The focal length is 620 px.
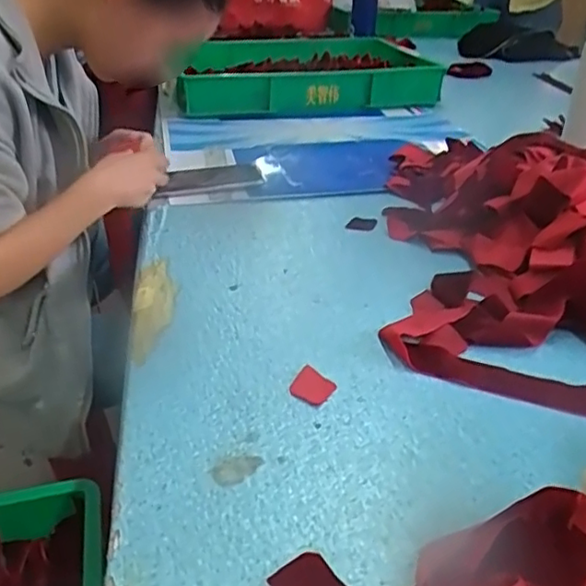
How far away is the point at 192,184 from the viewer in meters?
0.89

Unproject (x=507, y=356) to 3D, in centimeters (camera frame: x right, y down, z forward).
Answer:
(19.0, 5.6, 55.4)

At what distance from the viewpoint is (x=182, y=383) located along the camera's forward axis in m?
0.51

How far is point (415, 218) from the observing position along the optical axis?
2.628 ft

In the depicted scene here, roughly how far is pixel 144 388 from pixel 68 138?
1.142 ft

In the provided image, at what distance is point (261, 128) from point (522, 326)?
2.240 feet

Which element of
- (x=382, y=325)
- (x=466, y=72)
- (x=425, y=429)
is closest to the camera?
(x=425, y=429)

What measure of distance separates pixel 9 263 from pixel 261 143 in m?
0.51

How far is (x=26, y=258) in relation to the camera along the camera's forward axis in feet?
2.16

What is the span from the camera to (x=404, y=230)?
771 millimetres

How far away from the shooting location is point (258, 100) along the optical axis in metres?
1.18

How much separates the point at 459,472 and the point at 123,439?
9.55 inches

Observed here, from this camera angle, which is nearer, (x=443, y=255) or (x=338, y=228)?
(x=443, y=255)

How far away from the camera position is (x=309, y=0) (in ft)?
6.71

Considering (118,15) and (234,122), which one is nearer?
(118,15)

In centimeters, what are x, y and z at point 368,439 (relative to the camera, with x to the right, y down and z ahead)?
(5.6, 10.9, 46.4)

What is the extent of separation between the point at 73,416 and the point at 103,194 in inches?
11.21

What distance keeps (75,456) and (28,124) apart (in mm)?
421

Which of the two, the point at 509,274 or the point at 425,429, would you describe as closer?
the point at 425,429

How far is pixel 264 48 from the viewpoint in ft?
4.82

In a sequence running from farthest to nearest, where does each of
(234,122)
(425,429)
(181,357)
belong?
1. (234,122)
2. (181,357)
3. (425,429)

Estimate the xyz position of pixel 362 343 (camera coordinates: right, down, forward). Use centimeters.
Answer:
(6.4, 4.6, 57.5)

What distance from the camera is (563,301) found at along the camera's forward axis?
1.903ft
